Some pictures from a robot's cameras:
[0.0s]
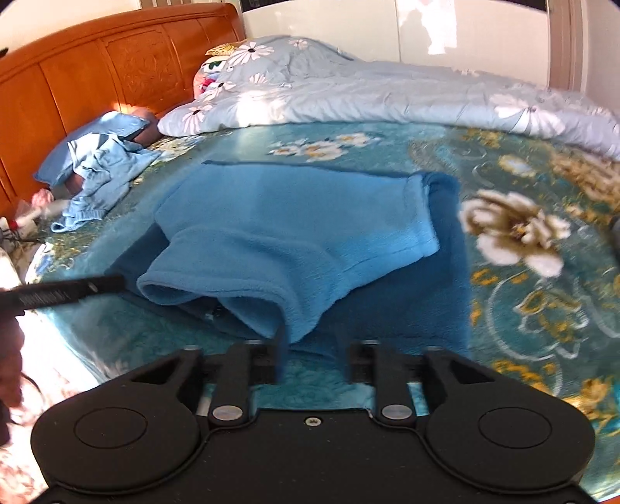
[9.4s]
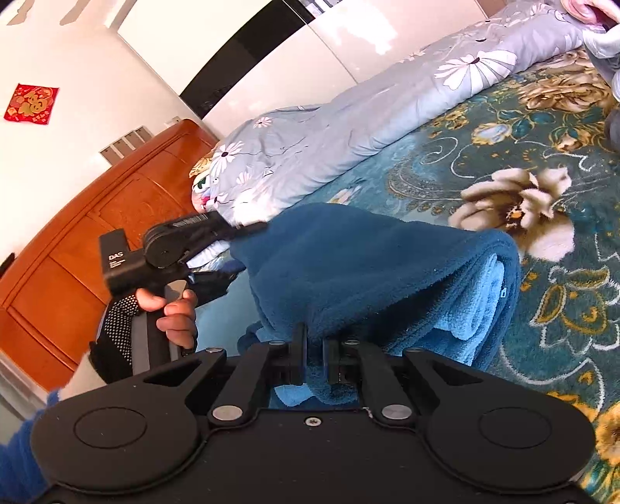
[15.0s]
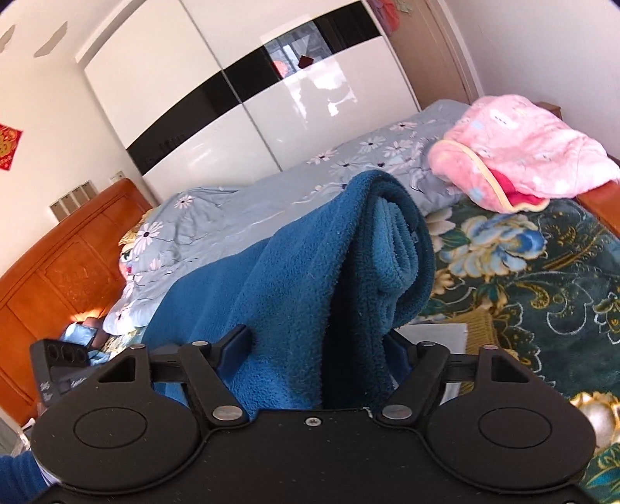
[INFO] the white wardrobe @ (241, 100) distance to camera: 67.0 inches
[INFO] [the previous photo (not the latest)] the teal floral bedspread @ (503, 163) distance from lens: 11.6 inches
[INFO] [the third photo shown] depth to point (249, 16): 52.9 inches
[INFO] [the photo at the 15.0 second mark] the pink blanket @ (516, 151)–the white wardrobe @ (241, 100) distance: 68.9 inches
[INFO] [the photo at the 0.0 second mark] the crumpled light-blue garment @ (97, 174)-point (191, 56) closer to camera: The crumpled light-blue garment @ (97, 174)
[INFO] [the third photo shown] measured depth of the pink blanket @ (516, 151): 19.0 inches
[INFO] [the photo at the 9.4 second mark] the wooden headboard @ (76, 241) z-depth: 34.1 inches
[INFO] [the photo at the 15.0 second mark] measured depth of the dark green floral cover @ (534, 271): 14.0 inches
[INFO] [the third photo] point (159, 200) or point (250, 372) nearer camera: Point (250, 372)
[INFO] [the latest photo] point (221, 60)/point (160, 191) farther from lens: Point (160, 191)
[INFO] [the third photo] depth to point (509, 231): 17.9 inches
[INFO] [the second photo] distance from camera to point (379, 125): 23.0 inches
